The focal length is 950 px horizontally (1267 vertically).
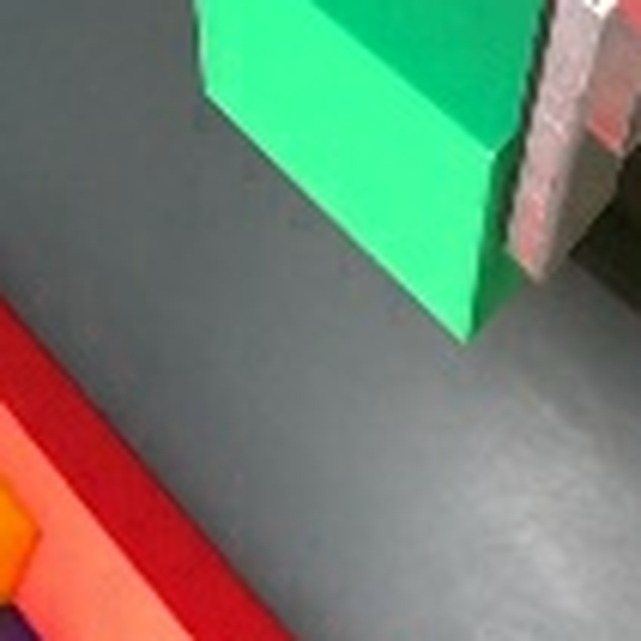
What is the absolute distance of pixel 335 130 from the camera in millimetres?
155

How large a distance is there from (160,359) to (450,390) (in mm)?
104

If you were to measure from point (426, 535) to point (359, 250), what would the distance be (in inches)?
2.76

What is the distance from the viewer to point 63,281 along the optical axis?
35.0 centimetres

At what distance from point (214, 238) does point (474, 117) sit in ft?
0.66

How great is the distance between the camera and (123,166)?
34.5 centimetres

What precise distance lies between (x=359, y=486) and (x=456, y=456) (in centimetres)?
3.1

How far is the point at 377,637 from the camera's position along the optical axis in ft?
0.95

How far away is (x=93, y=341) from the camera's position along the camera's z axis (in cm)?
34.2

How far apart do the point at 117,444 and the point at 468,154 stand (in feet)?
0.71

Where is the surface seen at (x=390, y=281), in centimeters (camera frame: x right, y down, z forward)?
(2.2, -1.0, 30.0)

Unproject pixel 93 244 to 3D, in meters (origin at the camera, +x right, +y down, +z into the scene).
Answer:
(-0.083, -0.021, 0.347)

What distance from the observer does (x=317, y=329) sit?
12.12 inches

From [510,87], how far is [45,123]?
26.4 cm

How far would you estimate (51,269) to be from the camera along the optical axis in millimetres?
353

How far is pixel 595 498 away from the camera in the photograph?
0.880 feet

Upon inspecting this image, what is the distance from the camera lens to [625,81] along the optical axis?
111mm

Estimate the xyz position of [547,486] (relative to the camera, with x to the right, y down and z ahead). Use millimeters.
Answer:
(65, 35, 274)
